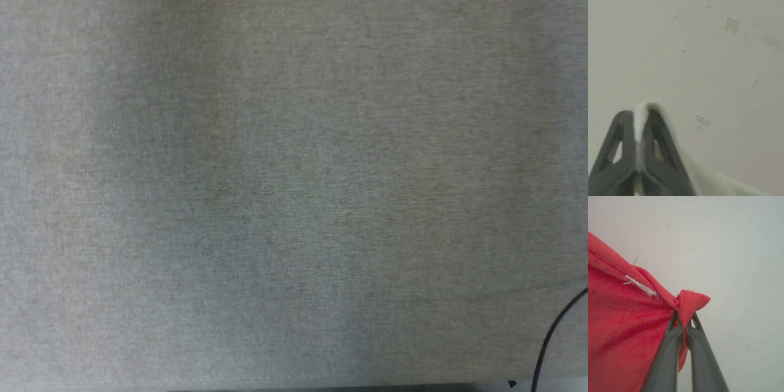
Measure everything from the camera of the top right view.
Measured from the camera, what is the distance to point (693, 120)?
1.016 ft

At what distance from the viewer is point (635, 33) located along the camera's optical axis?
0.302m

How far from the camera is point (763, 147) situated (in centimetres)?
31.9

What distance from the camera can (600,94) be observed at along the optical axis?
0.951ft

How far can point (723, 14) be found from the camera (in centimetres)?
32.5

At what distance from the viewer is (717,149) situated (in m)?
0.310

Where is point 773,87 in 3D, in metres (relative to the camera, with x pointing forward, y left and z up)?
(0.329, -0.083, 0.010)

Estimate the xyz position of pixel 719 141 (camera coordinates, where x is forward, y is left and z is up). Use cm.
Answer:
(31.2, -3.0, -4.0)

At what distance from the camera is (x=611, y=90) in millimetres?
292

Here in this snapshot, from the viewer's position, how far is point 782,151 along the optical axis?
0.321 meters

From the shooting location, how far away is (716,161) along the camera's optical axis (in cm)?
30.9

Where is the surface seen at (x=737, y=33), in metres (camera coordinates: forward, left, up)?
(0.326, -0.049, 0.063)
